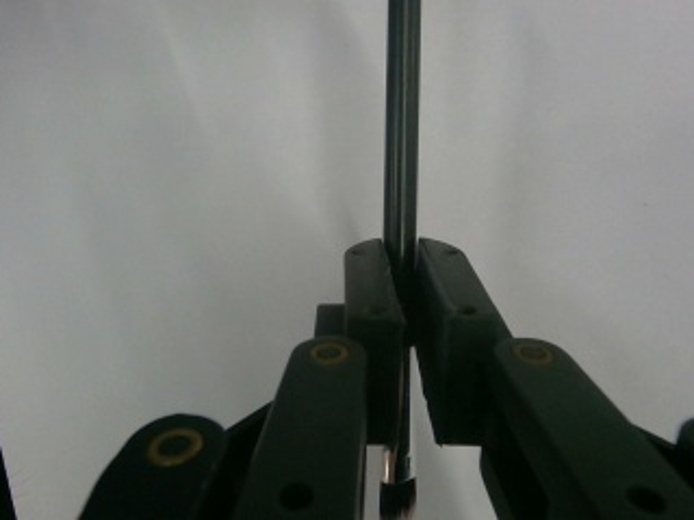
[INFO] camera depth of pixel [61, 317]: 16.6 centimetres.
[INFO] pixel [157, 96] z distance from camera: 17.4 centimetres.
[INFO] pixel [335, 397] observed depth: 6.2 centimetres.
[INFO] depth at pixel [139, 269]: 16.5 centimetres.
